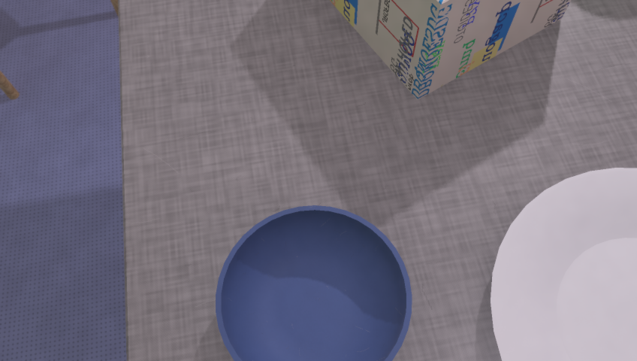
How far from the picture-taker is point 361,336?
318 mm

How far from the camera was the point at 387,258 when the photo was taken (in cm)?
32.1

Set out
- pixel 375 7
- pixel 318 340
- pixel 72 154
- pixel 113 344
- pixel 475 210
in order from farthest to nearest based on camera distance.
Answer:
1. pixel 72 154
2. pixel 113 344
3. pixel 375 7
4. pixel 475 210
5. pixel 318 340

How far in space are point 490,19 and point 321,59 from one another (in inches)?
4.90

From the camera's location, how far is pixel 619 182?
0.35 meters

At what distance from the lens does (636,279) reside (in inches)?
13.10

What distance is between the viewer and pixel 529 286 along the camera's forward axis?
1.064 ft

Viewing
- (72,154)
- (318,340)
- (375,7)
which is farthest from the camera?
(72,154)

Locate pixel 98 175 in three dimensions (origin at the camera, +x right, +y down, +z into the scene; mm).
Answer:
(-548, -12, 1371)

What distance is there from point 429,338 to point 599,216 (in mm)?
133

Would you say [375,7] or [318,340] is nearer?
[318,340]

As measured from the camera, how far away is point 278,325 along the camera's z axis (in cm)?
32.4

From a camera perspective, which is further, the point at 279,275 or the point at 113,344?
the point at 113,344

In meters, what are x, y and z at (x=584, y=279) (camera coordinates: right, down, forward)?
(0.161, 0.060, 0.333)

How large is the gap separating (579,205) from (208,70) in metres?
0.27

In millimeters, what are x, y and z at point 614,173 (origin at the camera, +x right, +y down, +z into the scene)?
(188, -5, 350)

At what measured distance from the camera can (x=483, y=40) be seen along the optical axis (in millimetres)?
383

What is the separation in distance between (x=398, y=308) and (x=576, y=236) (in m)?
0.12

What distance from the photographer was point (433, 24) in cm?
33.3

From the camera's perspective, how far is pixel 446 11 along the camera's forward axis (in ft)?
1.07

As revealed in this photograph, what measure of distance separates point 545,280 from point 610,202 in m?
0.07

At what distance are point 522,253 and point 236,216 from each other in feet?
0.59

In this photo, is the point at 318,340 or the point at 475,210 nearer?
the point at 318,340
